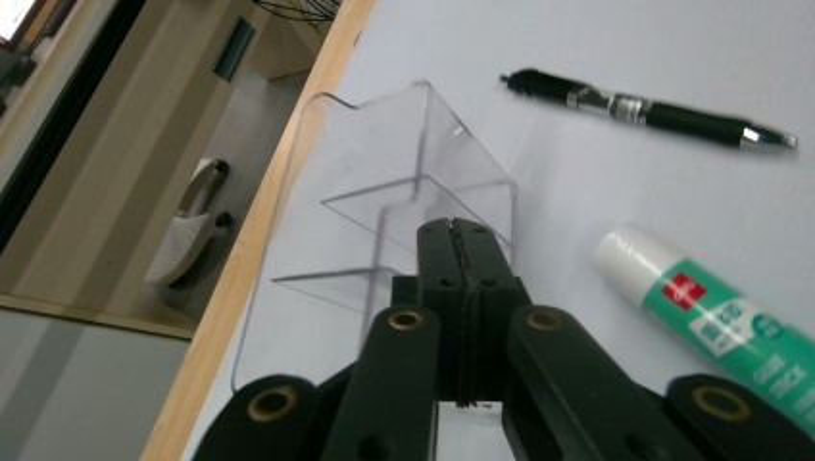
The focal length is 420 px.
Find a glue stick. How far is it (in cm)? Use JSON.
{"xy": [756, 348], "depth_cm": 12.7}
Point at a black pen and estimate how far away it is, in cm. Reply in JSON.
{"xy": [729, 129], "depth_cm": 16.8}
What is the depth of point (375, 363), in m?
0.062
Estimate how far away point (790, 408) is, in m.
0.120
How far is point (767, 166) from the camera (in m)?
0.164
